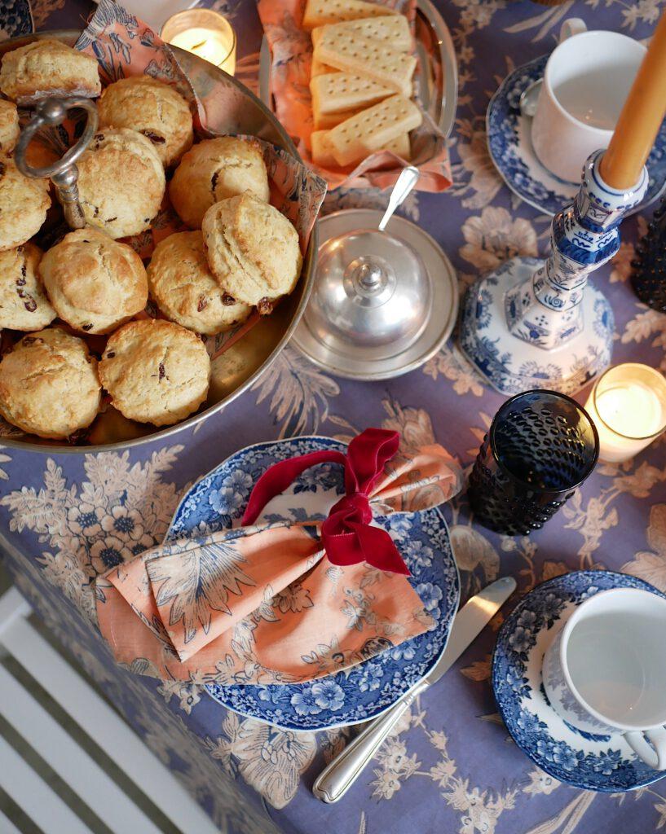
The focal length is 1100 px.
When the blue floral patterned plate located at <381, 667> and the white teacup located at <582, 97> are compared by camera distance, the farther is the white teacup.
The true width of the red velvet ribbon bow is 11.3 cm.
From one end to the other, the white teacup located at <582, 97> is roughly 11.2 cm.
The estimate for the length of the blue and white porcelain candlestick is 19.1 cm.
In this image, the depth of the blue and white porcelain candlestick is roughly 75.4 cm.
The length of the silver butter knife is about 19.0 cm.
